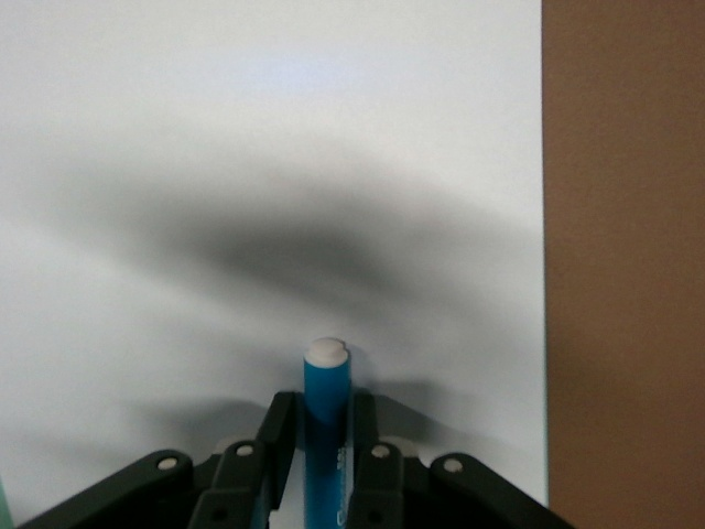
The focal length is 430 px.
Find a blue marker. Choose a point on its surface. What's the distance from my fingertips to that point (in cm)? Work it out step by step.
Where the fingertips would meet: at (327, 421), depth ≈ 16.4 cm
Blue marker: at (326, 360), depth ≈ 14.5 cm
Ahead = object depth - fingertip depth = 14.5 - 16.4 = -1.9 cm
Right of the fingertips ≈ 0.1 cm
Down from the fingertips ≈ -2.8 cm
Total distance = √(ahead² + right² + down²) = √((-1.9)² + 0.1² + (-2.8)²) = 3.4 cm
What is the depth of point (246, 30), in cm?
13.5
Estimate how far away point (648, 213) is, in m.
0.15
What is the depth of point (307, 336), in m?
0.15
